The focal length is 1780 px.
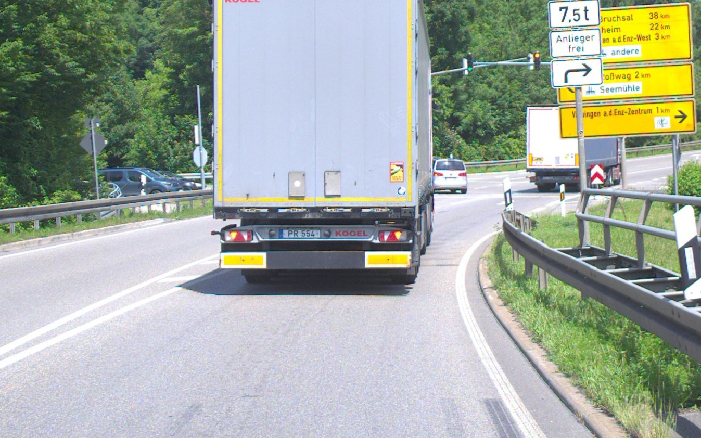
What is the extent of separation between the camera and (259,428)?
1069cm

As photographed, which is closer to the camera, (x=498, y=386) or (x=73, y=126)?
(x=498, y=386)

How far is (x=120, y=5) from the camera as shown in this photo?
1883 inches

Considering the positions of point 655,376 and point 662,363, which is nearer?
point 655,376

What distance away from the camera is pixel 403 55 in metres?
21.5

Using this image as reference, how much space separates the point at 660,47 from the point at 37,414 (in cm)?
2963

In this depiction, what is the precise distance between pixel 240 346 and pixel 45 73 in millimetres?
29766

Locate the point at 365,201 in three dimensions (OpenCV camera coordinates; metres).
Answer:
(0.17, -0.21, 21.64)

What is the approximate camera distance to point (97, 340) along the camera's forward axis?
1642 centimetres

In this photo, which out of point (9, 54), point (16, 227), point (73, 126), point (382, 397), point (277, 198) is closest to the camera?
point (382, 397)

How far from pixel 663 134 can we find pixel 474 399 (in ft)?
92.5

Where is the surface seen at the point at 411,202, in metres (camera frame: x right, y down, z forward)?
(0.75, -0.21, 21.65)

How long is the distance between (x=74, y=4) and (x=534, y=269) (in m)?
26.8

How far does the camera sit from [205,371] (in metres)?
13.8

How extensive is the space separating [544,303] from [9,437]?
8486mm

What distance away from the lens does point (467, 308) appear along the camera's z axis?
782 inches

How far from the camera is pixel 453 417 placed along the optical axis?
1125 centimetres

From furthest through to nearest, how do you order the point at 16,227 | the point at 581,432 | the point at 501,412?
the point at 16,227
the point at 501,412
the point at 581,432

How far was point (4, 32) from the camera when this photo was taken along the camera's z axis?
46092 mm

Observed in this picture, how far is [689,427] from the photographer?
10.1 meters

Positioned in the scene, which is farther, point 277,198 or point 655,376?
point 277,198

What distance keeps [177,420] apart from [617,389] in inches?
108

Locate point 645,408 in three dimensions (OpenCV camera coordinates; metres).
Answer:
(1.74, 1.11, 10.53)
